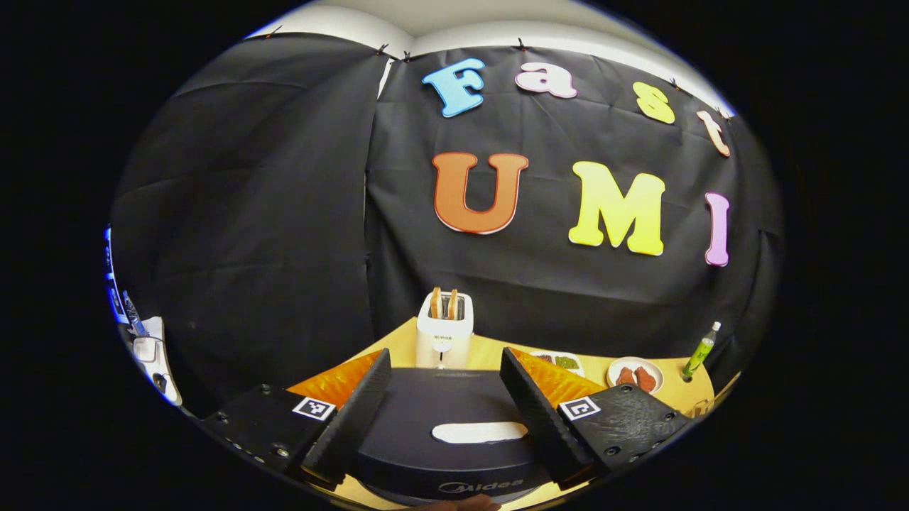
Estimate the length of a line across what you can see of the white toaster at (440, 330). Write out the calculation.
Physical size ~ 10.7 cm
Edges: (417, 330), (473, 331)
Size in pixels = sqrt((473 - 417)**2 + (331 - 330)**2) = 56 px
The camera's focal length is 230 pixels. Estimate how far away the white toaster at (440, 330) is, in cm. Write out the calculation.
Distance from the camera = focal length * physical size / size in pixels = 230 * 10.7 / 56 = 43.9 cm
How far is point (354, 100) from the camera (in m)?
0.58
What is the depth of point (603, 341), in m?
0.57
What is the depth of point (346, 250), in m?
0.72
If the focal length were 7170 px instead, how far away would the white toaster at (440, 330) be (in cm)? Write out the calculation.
Distance from the camera = focal length * physical size / size in pixels = 7170 * 10.7 / 56 = 1370.0 cm
